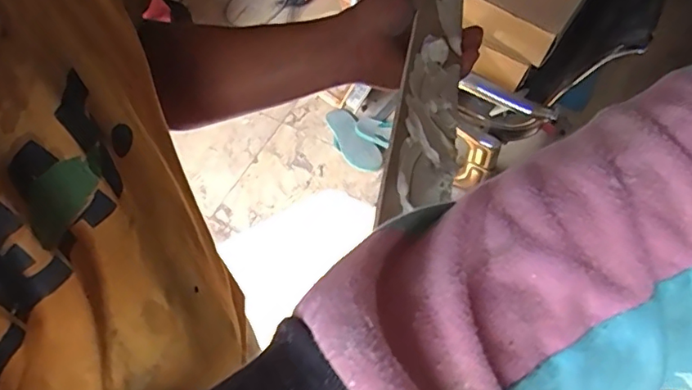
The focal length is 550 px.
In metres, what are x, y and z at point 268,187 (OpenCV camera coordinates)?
(-0.240, -0.024, 1.711)

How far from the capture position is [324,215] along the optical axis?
168.9cm

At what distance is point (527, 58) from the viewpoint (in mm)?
1189

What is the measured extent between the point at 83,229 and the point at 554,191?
0.25 metres

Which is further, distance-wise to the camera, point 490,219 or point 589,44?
point 589,44

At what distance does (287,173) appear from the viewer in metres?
1.73

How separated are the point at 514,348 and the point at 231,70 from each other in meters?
0.40

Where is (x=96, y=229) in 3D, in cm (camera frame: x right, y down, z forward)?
(-13.7, 1.9, 30.3)

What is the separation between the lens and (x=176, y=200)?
1.256 ft

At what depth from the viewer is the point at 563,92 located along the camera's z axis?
1249 millimetres

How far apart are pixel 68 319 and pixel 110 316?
0.03m

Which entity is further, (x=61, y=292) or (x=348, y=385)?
(x=61, y=292)

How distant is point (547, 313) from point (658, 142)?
0.216ft

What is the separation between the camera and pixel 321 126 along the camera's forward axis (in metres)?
1.81

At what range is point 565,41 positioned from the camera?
48.25 inches

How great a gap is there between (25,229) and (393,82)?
316 mm

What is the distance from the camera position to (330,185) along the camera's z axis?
1707 millimetres

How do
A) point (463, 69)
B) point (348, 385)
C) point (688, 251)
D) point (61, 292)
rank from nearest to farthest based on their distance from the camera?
1. point (348, 385)
2. point (688, 251)
3. point (61, 292)
4. point (463, 69)

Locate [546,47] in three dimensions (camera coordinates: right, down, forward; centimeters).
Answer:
(42.0, -30.9, 115.1)

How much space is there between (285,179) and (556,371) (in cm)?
160.7

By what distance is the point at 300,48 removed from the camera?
0.47 meters

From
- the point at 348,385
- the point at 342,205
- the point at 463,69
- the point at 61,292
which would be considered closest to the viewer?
the point at 348,385

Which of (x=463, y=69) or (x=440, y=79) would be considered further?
(x=463, y=69)
